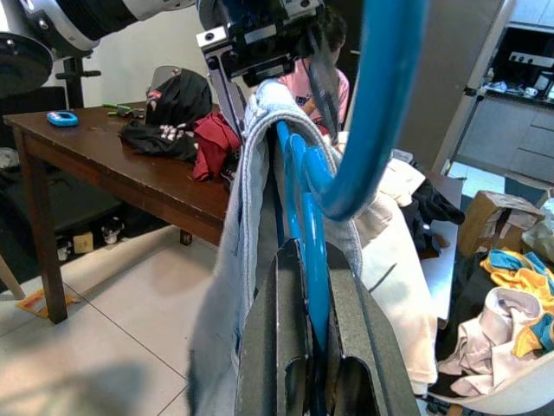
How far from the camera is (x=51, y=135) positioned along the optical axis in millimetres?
814

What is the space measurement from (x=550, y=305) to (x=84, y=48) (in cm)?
81.5

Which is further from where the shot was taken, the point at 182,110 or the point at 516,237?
the point at 516,237

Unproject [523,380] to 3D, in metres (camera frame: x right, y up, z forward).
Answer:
(0.400, -0.292, 0.568)

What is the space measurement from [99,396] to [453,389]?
2.861ft

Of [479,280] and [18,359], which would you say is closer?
[479,280]

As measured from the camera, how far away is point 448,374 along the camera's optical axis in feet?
2.032

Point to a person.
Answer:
(343, 90)

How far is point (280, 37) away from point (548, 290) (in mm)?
737

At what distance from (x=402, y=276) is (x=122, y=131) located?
0.697 meters

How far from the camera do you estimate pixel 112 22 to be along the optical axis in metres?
0.281

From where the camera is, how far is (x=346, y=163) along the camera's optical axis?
0.212ft

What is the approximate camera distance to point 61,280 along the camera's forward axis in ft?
3.572

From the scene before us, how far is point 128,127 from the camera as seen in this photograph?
2.714ft

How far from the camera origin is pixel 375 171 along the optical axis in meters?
0.063

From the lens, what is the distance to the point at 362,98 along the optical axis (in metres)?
0.063

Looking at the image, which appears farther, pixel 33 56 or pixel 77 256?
pixel 77 256

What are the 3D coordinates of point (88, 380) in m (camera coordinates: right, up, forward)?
(-0.532, -0.498, 0.970)
